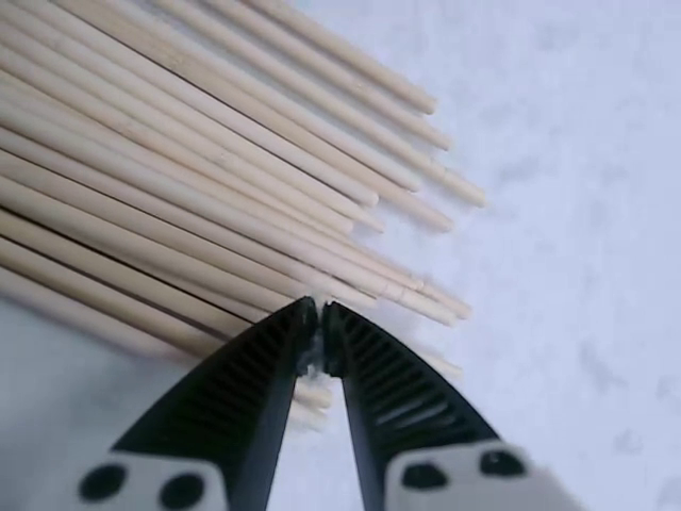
What distance is the chopsticks at 192,181 from the camera at? I need it in cm.

Around 14.4 centimetres.

I'd like the distance from the camera to pixel 134,129. I need it in cm.

Looks like 14.0 centimetres.

Looking at this photo, is pixel 547,192 or pixel 202,179 farther from where the picture was taken?

pixel 547,192

Which one's nearer, pixel 115,257 or pixel 496,211?

It looks like pixel 115,257 is nearer.

Pixel 593,270 — depth? I need it in cm.

Estimated at 20.1 centimetres.

Can you tell how far pixel 558,320 is from the camera? I need it in cm.

Roughly 19.5 centimetres.

